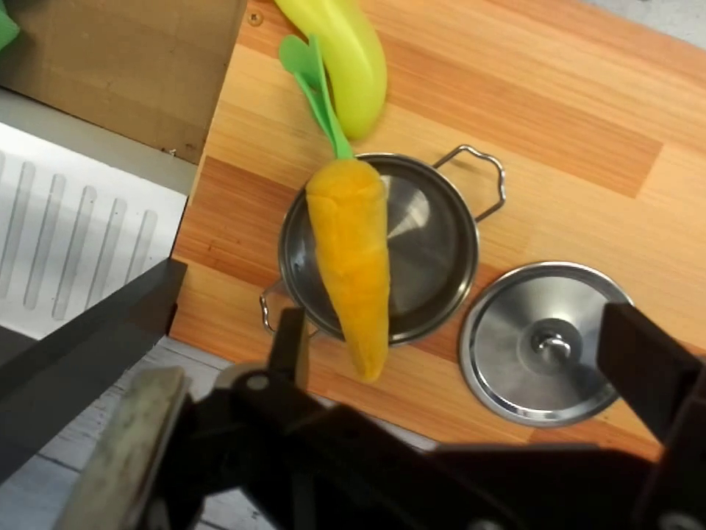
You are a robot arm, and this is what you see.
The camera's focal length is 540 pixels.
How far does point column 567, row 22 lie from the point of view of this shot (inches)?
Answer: 10.3 in.
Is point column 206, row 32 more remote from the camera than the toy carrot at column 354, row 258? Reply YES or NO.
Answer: YES.
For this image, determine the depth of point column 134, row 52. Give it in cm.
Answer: 38.2 cm.
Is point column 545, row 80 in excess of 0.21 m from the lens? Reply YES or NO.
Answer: YES.
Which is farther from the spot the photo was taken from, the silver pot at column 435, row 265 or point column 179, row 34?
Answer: Point column 179, row 34.
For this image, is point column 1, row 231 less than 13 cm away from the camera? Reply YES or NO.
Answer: NO.
